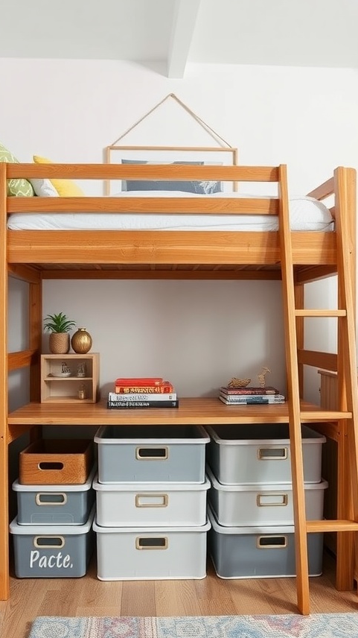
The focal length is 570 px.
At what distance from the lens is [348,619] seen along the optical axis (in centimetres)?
185

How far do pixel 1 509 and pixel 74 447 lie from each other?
0.73m

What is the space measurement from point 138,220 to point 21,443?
1.38m

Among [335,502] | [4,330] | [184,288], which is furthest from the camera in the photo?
[184,288]

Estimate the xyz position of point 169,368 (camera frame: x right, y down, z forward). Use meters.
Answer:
(-0.05, 0.25, 2.87)

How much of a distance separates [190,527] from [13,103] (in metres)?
2.18

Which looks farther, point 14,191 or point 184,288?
point 184,288

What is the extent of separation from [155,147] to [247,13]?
72 centimetres

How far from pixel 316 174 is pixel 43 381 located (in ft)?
5.62

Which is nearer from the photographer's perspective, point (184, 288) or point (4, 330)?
point (4, 330)

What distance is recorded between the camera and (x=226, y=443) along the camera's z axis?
2211 mm

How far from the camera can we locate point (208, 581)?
2.16 metres

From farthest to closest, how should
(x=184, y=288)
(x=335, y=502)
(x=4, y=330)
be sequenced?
(x=184, y=288), (x=335, y=502), (x=4, y=330)

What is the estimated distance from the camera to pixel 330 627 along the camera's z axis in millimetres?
1794

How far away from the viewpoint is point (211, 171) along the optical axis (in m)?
2.14

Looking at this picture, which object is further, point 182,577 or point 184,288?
point 184,288

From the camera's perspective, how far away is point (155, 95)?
291 centimetres

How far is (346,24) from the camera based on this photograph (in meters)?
2.61

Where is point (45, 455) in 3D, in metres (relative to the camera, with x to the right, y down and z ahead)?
(-0.53, 0.54, 2.25)

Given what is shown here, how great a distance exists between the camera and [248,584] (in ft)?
7.03

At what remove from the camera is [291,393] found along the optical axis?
6.72ft

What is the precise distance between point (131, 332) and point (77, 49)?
4.59ft

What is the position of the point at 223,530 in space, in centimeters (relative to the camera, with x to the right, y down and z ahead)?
(17, 82, 217)
